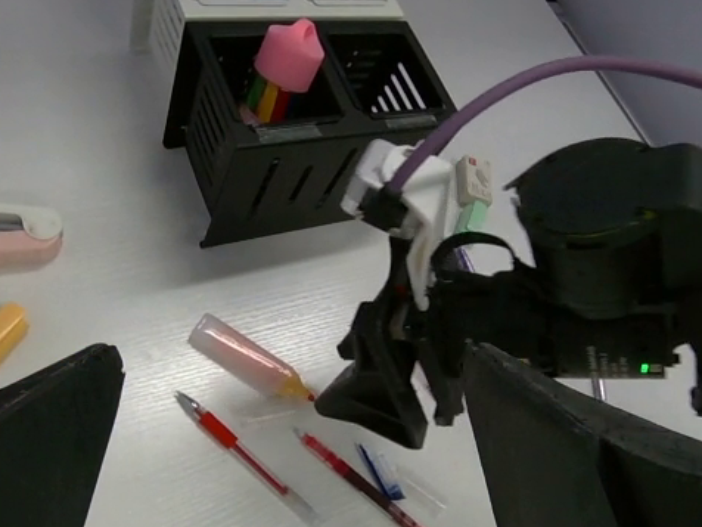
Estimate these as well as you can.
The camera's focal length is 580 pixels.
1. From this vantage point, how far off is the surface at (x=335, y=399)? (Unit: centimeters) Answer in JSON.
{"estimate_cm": 35.8}
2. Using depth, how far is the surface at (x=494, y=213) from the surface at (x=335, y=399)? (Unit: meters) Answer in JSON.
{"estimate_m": 0.327}
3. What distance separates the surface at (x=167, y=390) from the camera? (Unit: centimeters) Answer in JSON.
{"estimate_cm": 39.2}
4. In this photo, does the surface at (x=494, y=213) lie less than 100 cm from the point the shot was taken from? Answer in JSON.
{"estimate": true}
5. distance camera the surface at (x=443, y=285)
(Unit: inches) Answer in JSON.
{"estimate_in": 12.3}
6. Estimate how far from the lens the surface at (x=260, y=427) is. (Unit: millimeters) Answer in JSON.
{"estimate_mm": 406}
